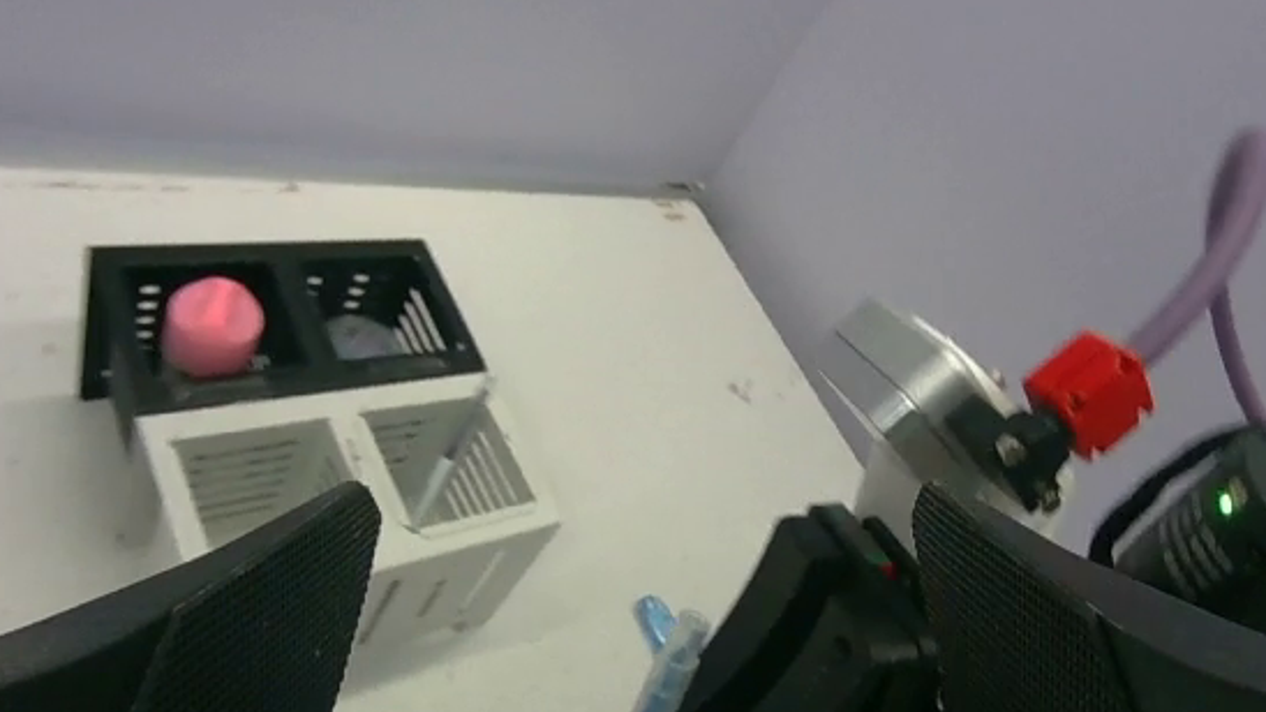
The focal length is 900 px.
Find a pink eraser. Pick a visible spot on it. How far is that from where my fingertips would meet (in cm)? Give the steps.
Where the fingertips would meet: at (634, 551), depth ≈ 14.8 cm
Pink eraser: at (216, 315), depth ≈ 43.9 cm
Ahead = object depth - fingertip depth = 43.9 - 14.8 = 29.1 cm
Right of the fingertips ≈ -22.1 cm
Down from the fingertips ≈ -6.7 cm
Total distance = √(ahead² + right² + down²) = √(29.1² + (-22.1)² + (-6.7)²) = 37.1 cm
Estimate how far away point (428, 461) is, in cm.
54.6
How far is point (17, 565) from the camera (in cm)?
47.1
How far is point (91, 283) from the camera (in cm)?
46.8
